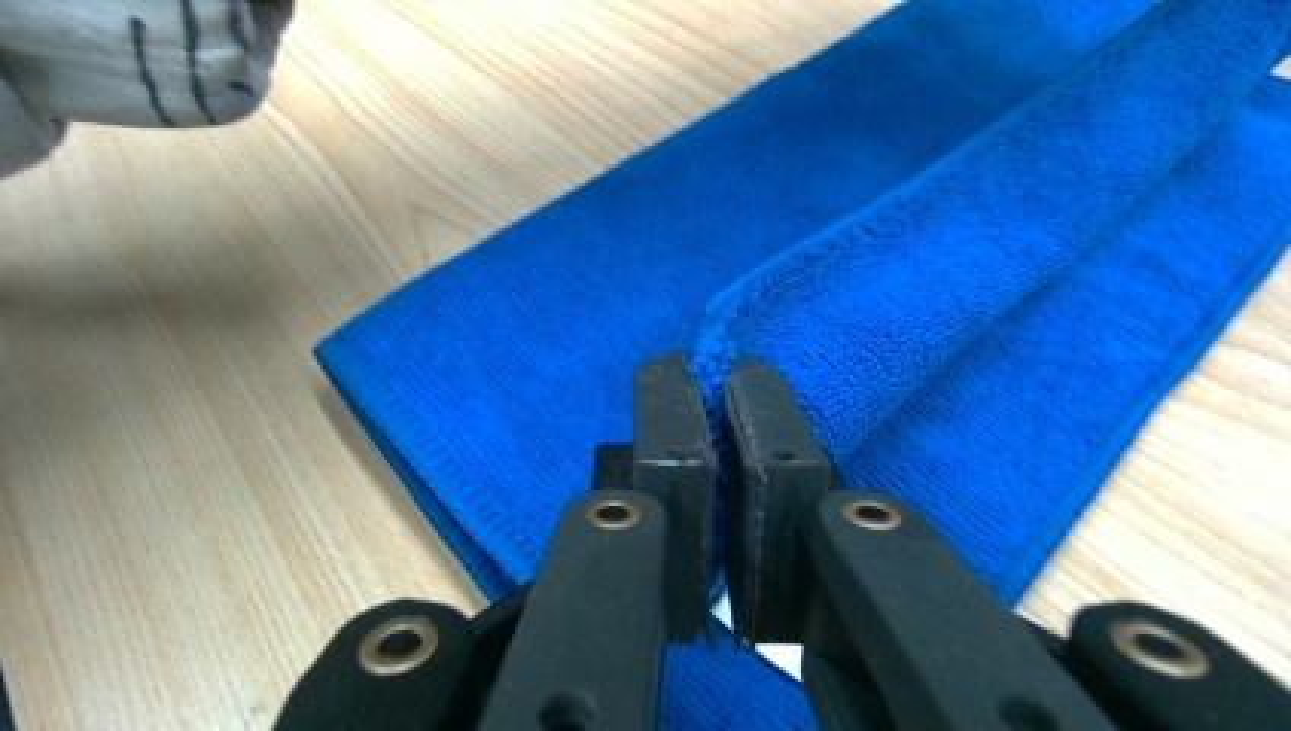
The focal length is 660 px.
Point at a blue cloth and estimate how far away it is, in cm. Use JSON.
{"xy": [969, 220], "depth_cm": 16.2}
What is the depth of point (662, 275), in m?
0.180
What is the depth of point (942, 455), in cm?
13.9
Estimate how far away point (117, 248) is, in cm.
20.2
